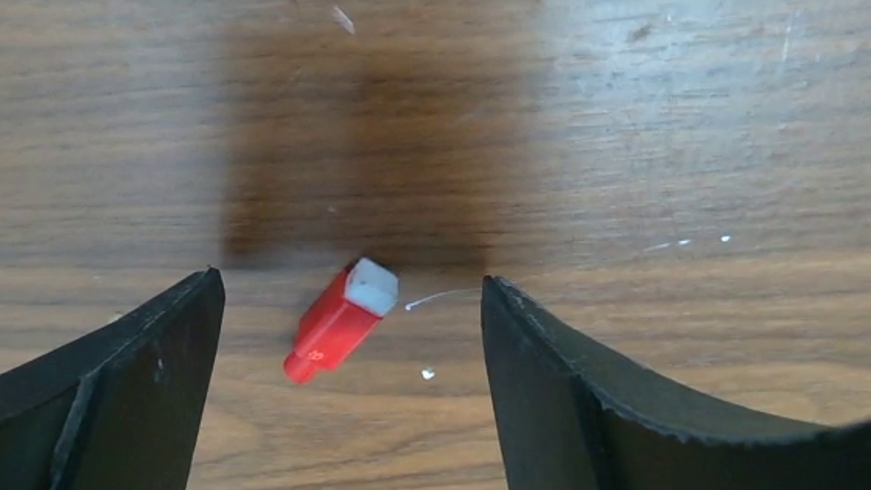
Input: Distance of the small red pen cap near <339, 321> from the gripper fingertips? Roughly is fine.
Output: Roughly 0.01 m
